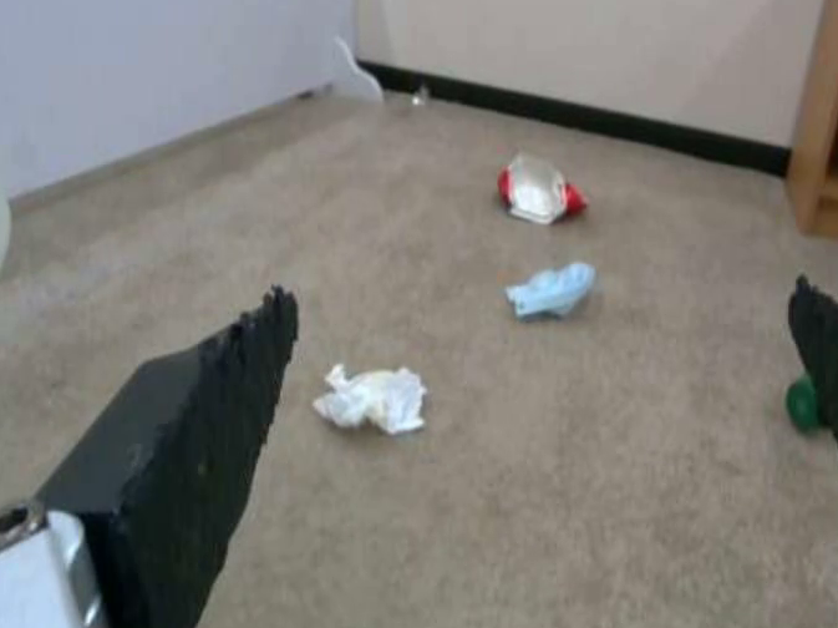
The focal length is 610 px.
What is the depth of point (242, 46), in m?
1.230
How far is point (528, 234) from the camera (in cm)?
98.9
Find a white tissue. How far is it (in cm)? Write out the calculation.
Location: (379, 396)
Opposite edges: (322, 396), (421, 402)
Size in the image = sqrt((421 - 322)^2 + (402 - 396)^2) = 99 px
Physical size: about 9.6 cm
Depth = focal length * physical size / size in the image = 610 * 9.6 / 99 = 59.2 cm
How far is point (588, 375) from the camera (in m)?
0.697
